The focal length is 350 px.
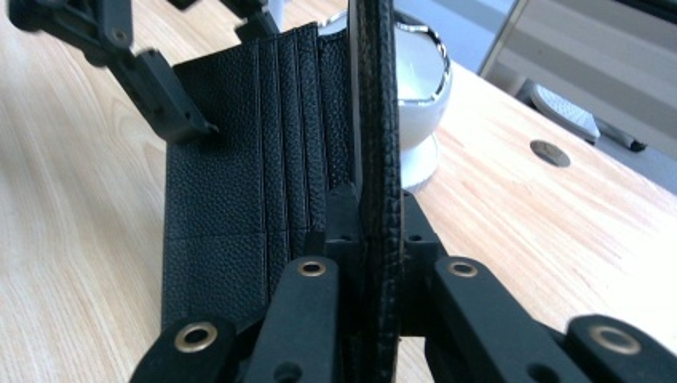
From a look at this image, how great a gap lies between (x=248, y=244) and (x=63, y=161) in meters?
0.19

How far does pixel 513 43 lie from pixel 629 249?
117.7 cm

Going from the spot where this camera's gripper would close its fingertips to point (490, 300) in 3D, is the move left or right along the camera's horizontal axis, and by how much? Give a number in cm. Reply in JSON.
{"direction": "right", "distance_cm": 1.8}

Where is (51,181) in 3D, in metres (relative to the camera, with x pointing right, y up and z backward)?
(-0.198, 0.007, -0.238)

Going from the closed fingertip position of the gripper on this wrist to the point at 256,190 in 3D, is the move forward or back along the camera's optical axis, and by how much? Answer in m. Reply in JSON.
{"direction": "forward", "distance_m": 0.050}

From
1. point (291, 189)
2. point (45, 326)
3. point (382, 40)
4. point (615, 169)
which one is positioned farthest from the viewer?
point (615, 169)

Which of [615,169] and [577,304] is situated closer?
[577,304]

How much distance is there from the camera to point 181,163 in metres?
0.18

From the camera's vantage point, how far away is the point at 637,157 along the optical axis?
5.639ft

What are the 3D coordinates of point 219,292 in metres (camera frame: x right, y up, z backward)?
(-0.053, -0.046, -0.156)

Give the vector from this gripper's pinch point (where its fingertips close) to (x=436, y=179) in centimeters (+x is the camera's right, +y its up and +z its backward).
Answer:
(8.6, 1.8, -22.0)

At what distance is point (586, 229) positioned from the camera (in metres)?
0.33

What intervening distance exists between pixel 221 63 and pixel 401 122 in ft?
0.42

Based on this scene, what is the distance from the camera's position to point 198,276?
16.2cm

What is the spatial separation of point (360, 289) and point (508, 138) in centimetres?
40.8

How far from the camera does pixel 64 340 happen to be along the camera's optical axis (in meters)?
0.17

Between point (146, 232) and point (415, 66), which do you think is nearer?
point (146, 232)

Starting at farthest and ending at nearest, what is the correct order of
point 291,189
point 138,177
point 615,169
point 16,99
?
point 615,169, point 16,99, point 138,177, point 291,189

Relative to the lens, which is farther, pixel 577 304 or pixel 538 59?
pixel 538 59

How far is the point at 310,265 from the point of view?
0.230 feet

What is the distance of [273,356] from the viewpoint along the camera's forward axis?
50 mm

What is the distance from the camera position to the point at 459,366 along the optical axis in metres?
0.06

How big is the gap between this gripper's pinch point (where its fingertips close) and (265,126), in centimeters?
8.0

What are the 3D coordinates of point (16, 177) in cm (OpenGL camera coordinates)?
(-21.8, 0.9, -23.4)

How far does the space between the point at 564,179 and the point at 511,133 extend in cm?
8.3

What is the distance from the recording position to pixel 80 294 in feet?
0.63

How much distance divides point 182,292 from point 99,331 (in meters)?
0.06
